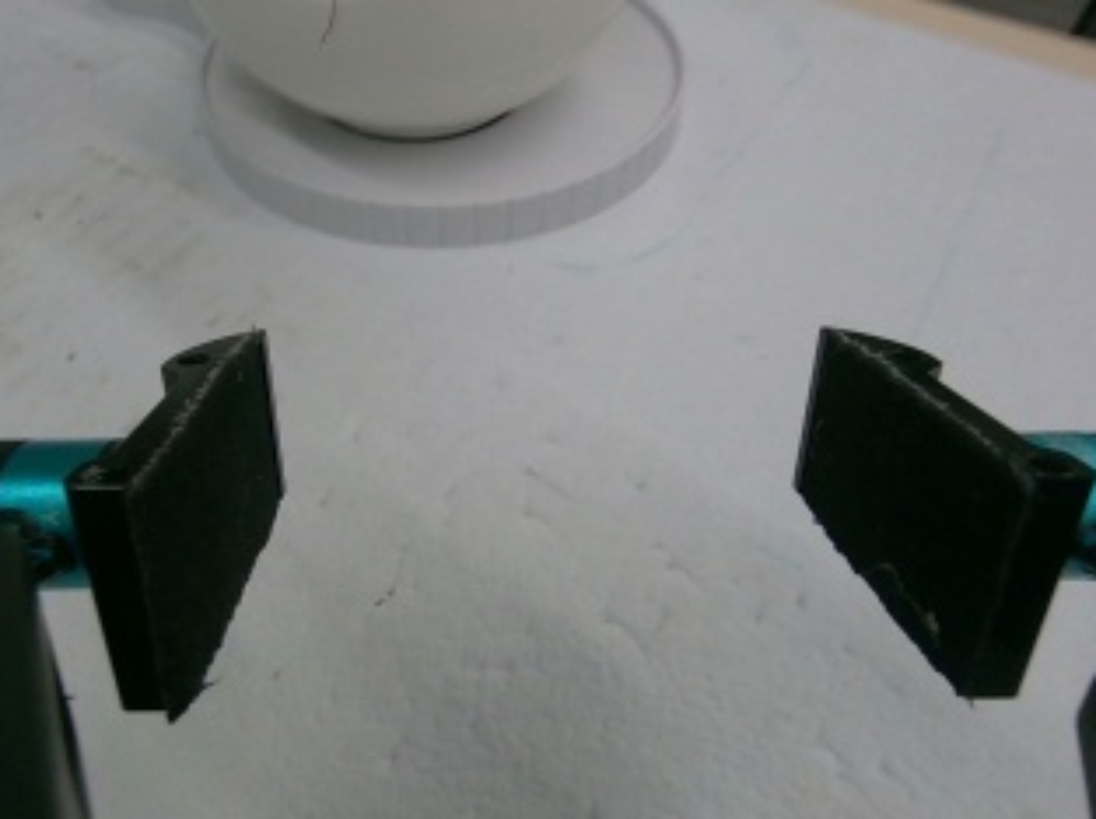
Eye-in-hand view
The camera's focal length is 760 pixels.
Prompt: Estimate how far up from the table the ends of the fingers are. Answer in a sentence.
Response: The tips are 2.2 inches up.

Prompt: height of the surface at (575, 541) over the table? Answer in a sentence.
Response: Its height is 0.0 inches.

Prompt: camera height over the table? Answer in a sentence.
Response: The camera is at 5.9 inches.

